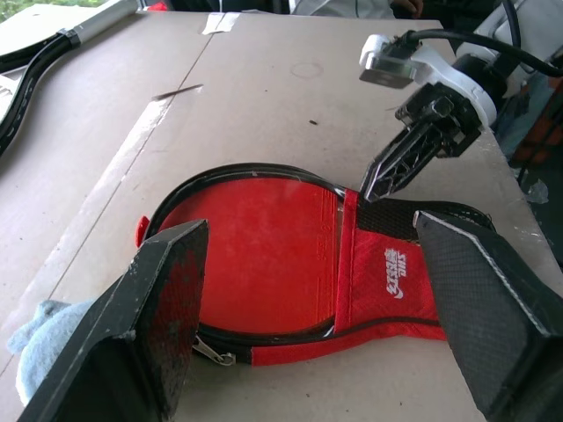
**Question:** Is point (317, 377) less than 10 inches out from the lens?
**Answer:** yep

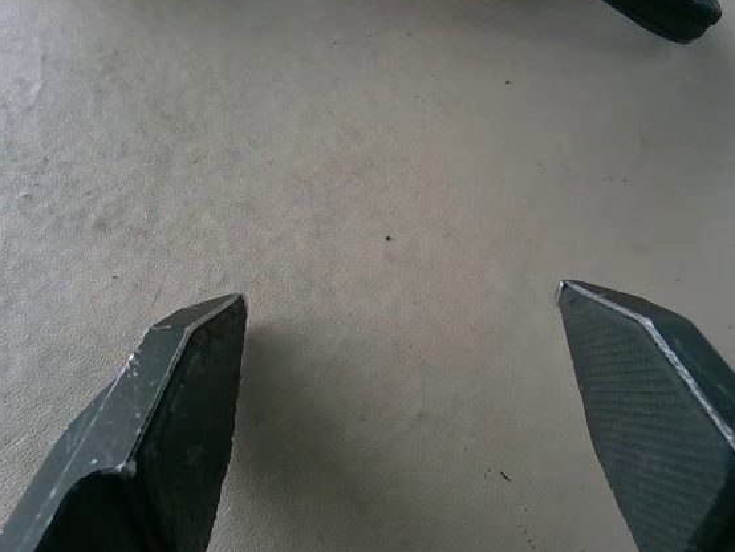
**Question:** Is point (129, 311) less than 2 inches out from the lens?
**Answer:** nope

